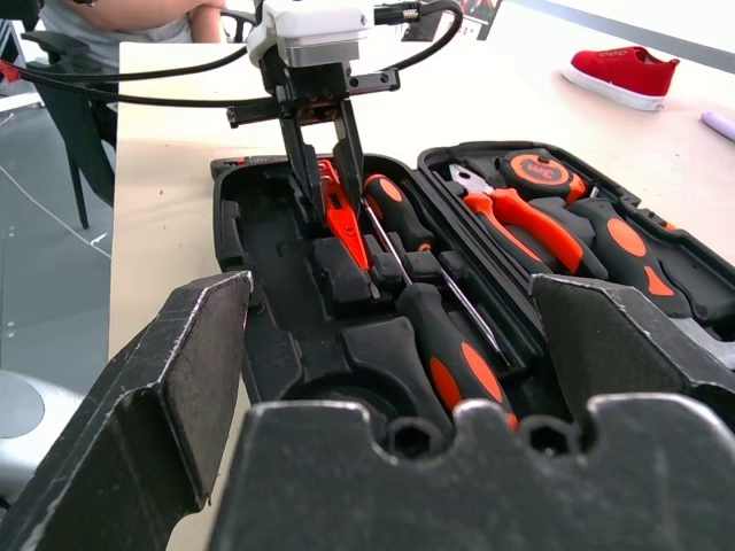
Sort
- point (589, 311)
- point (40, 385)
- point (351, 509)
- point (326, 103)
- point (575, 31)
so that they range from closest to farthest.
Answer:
point (351, 509)
point (589, 311)
point (326, 103)
point (40, 385)
point (575, 31)

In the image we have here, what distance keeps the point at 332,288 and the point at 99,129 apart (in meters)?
1.034

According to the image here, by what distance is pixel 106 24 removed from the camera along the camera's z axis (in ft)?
3.138

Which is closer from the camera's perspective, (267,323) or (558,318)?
(558,318)

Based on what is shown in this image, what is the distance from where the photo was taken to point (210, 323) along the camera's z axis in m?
0.076

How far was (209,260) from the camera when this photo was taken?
0.281 m

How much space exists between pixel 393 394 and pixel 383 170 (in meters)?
0.193

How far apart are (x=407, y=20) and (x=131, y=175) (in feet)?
0.773

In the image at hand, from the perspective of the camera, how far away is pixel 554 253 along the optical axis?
0.271m

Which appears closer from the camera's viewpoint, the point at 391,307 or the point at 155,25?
the point at 391,307

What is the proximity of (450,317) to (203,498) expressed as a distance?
0.174 metres

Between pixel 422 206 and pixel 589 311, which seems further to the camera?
pixel 422 206

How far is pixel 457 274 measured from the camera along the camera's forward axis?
246mm

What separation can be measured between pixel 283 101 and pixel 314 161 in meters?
0.037

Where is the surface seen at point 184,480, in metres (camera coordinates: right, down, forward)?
(-0.026, 0.030, 0.065)

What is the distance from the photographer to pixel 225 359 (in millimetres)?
82

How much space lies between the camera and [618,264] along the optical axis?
264mm

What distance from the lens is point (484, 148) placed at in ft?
1.213

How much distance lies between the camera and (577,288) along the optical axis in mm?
83

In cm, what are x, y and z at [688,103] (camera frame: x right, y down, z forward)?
(46.6, -24.1, 63.9)

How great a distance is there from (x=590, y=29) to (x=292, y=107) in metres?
0.863

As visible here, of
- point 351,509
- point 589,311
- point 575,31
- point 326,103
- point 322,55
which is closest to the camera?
point 351,509

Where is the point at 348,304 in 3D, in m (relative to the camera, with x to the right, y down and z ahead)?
(-0.006, 0.016, 0.229)
